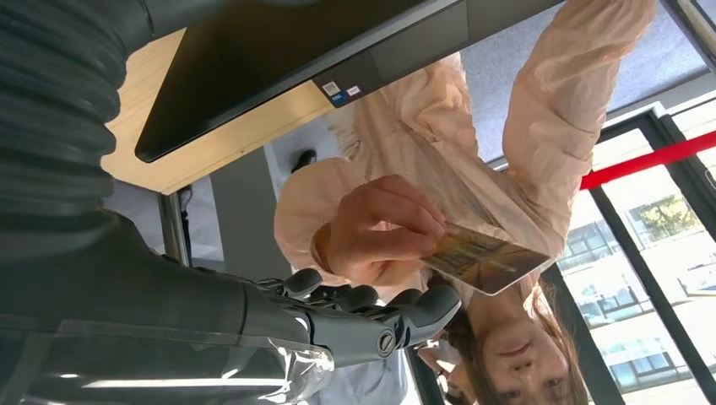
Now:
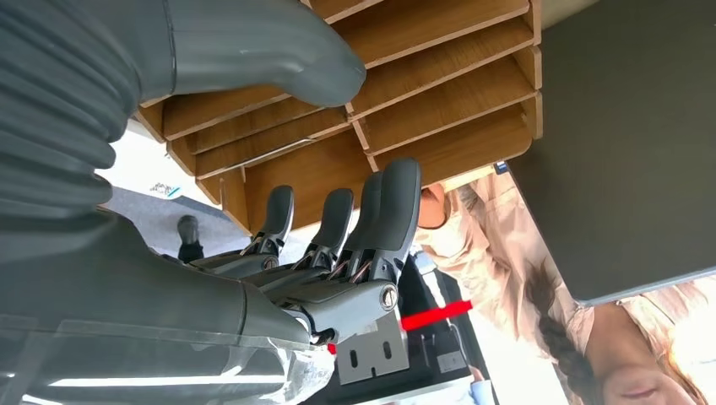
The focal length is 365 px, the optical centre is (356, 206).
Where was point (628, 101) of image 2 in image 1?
out of view
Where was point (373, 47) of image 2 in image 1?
out of view
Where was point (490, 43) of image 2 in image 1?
out of view
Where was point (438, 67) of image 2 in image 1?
out of view
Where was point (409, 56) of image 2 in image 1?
out of view
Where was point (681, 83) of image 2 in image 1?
out of view
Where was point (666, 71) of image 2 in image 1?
out of view
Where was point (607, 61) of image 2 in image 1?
out of view
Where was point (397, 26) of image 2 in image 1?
out of view
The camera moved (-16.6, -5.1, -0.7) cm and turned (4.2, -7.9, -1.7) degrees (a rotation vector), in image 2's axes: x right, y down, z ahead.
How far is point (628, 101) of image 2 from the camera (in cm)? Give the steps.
Match in image 1: out of view, so can't triangulate
Estimated depth ≈ 21.4 cm
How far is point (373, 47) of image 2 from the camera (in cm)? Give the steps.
Match in image 1: out of view, so can't triangulate
Estimated depth ≈ 18.0 cm
